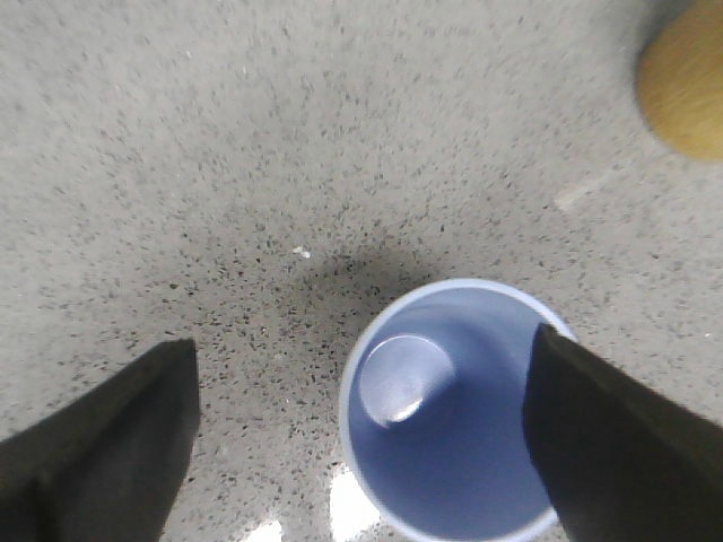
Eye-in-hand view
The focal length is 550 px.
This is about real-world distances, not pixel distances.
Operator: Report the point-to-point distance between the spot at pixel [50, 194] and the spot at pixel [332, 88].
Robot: 14.6cm
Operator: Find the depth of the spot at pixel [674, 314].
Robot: 28.6cm
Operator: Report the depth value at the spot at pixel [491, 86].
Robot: 29.6cm
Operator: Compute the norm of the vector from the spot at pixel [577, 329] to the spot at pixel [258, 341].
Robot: 15.9cm
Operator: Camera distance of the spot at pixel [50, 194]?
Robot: 26.4cm
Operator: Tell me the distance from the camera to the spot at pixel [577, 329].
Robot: 28.0cm
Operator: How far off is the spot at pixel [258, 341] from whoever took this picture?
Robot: 26.3cm
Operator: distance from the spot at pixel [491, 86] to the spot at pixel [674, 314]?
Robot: 15.1cm
